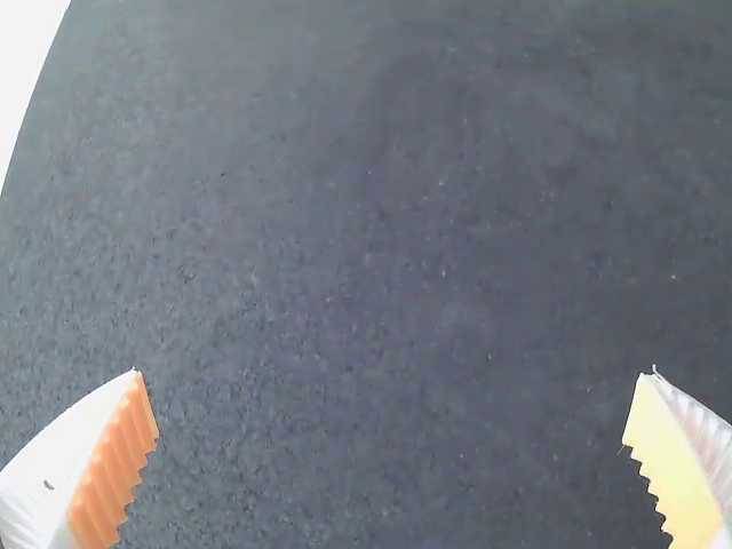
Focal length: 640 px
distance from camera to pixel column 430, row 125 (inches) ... 14
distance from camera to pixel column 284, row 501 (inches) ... 11
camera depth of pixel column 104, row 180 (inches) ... 15
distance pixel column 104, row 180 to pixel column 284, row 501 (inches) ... 10
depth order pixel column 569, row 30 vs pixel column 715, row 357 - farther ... pixel column 569, row 30
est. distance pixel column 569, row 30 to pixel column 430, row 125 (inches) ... 5
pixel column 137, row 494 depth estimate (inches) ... 11
